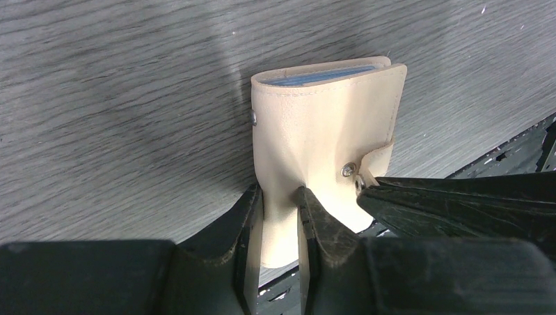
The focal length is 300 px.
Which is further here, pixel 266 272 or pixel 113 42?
pixel 266 272

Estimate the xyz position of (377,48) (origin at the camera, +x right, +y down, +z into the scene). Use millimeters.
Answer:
(49, -53, 145)

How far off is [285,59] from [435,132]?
5.30 inches

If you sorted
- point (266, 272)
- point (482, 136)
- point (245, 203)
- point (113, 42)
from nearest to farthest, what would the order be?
point (113, 42), point (245, 203), point (266, 272), point (482, 136)

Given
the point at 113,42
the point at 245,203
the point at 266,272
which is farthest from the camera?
the point at 266,272

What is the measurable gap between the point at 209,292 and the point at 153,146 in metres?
0.08

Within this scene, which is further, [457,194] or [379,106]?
[379,106]

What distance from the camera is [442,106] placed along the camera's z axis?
0.634ft

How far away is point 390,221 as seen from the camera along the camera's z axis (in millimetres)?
139

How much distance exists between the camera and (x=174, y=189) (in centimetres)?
13.2

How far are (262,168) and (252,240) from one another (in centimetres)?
4.5

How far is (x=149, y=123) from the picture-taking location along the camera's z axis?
113mm

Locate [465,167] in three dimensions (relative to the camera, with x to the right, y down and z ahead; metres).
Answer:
(0.162, 0.009, 0.254)

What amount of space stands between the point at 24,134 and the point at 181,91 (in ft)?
0.17

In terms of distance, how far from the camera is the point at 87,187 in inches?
4.49

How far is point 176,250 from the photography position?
0.114 ft

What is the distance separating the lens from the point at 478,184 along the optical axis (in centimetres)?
11.1

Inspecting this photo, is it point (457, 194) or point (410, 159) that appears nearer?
point (457, 194)

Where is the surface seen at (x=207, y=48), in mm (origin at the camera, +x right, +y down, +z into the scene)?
(-26, -40, 109)

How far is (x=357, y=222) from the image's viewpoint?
18.2 centimetres

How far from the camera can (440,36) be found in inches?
6.34

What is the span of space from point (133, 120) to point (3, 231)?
60mm
